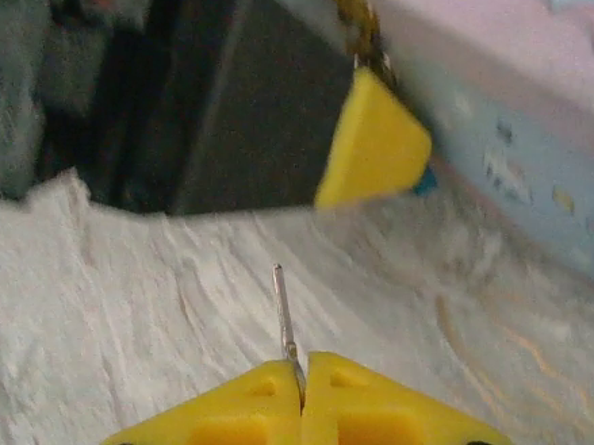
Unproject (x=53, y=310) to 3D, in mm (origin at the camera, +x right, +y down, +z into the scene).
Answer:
(-148, 53, 324)

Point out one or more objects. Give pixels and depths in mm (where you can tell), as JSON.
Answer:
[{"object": "small brassy glint", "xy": [359, 26], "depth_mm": 141}, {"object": "thin silvery key", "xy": [283, 314]}]

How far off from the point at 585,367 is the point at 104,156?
0.500 ft

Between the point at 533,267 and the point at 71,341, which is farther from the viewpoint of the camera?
the point at 71,341

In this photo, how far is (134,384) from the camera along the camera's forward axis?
0.266 meters

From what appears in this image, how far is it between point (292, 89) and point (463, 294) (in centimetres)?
10.9

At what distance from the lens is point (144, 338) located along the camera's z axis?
273 mm

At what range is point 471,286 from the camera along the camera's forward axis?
0.192 m

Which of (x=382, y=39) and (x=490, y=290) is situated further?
(x=490, y=290)

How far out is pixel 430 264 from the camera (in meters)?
0.203

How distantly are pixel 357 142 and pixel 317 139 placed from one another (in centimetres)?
1.0

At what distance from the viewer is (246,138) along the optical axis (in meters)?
0.124

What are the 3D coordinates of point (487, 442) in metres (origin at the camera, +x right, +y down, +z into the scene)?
(0.023, 0.027, 0.065)

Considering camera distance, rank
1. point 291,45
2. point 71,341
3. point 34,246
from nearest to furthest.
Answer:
point 291,45, point 71,341, point 34,246

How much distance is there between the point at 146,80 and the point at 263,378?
0.242 feet

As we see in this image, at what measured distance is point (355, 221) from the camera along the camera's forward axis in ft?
0.747

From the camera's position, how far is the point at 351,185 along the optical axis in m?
0.134

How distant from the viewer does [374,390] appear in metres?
0.080
